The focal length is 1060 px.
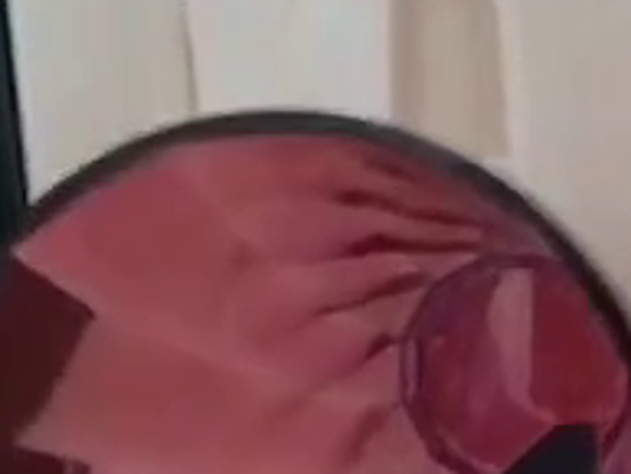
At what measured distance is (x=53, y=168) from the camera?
32.3cm

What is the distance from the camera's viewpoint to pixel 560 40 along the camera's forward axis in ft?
0.89

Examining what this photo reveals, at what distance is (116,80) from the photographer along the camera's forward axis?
0.32 meters

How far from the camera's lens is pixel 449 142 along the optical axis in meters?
0.28

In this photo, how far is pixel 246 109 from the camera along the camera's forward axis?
11.81 inches

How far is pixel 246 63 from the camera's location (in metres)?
0.30

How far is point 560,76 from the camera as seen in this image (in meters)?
0.27

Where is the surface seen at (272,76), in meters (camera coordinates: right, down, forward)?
(-0.010, -0.043, 0.299)

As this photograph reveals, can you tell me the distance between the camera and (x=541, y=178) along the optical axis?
272mm

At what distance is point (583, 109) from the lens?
0.27m

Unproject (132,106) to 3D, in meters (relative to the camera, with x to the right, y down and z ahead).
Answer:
(-0.047, -0.035, 0.314)
